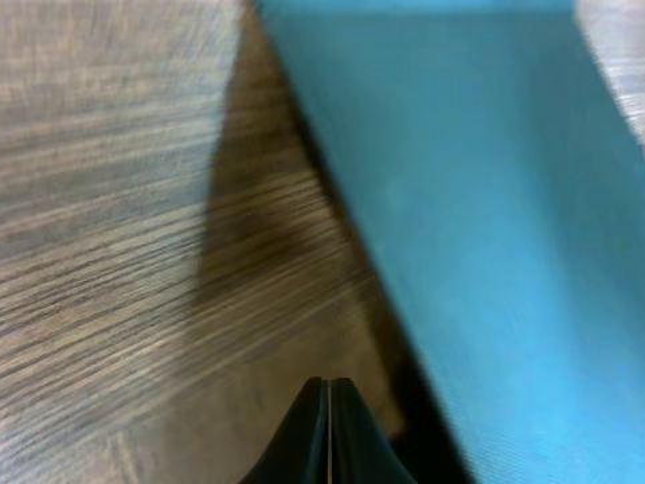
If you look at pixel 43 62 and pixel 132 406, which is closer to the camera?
pixel 43 62

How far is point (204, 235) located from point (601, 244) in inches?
5.78

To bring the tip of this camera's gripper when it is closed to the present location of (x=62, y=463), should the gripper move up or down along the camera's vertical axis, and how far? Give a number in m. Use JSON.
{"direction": "down", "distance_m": 0.017}

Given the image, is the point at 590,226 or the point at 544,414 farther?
the point at 590,226

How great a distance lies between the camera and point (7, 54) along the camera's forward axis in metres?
0.085

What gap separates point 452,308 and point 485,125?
0.247 feet

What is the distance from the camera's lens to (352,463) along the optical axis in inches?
2.32

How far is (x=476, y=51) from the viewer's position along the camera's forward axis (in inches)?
6.47

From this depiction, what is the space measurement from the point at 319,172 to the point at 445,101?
0.168 feet

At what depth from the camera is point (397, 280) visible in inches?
4.34

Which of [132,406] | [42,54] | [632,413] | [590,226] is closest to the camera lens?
[42,54]

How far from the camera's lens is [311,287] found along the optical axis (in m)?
0.141

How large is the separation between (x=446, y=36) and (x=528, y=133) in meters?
0.049

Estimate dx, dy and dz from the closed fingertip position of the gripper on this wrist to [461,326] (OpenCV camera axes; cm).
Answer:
(3.5, -1.2, 1.8)

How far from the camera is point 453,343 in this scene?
11.0cm

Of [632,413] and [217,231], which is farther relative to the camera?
[632,413]

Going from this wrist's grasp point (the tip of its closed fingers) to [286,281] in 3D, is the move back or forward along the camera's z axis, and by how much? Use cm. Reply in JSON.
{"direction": "forward", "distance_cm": 3.9}

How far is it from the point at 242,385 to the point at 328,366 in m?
0.033

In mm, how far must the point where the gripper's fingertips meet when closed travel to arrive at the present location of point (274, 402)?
49

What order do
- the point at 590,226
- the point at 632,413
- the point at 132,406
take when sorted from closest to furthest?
the point at 132,406 < the point at 632,413 < the point at 590,226

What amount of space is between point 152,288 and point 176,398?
0.031 metres

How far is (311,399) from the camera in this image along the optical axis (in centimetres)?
8.0

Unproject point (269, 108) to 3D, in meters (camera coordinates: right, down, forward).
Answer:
(-0.015, -0.038, 0.123)

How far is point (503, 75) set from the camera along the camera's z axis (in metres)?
0.170

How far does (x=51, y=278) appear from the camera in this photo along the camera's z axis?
0.095m

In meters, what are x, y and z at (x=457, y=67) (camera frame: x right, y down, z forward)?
(0.049, -0.063, 0.155)

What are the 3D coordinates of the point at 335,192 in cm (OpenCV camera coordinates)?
(0.4, -1.6, 14.2)
